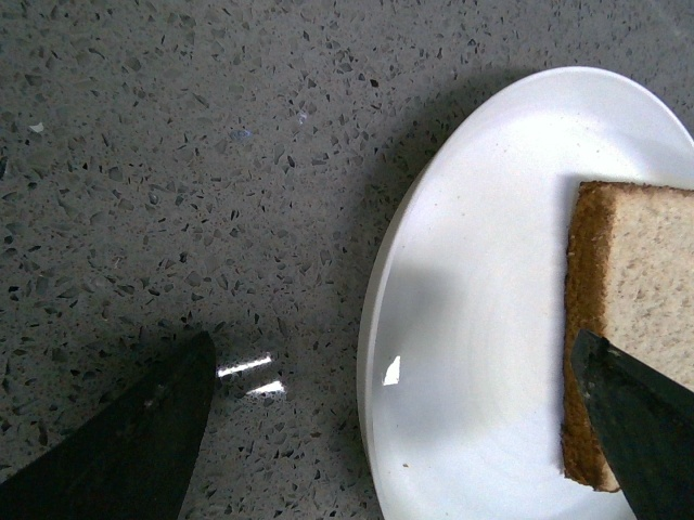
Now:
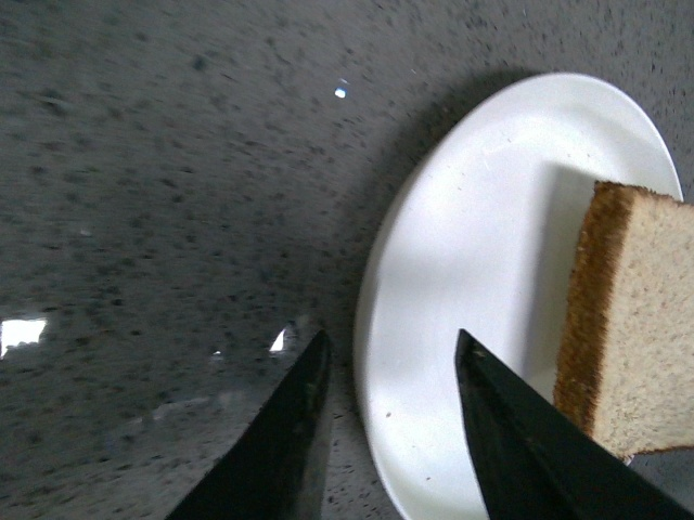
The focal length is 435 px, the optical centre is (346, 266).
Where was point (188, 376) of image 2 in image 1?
out of view
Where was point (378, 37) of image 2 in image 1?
out of view
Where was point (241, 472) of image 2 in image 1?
on the gripper
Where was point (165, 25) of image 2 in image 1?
out of view
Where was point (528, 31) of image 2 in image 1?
out of view
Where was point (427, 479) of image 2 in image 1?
out of view
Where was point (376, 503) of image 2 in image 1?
out of view
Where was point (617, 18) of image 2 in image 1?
out of view
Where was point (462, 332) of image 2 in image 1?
on the gripper
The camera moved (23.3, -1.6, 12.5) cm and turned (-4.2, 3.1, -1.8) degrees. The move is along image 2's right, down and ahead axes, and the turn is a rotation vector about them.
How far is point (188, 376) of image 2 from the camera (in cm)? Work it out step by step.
Same point in image 1: out of view, so can't triangulate
Estimated depth ~ 11.0 cm
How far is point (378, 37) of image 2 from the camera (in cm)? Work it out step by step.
Same point in image 1: out of view, so can't triangulate
Estimated depth ~ 12.8 cm
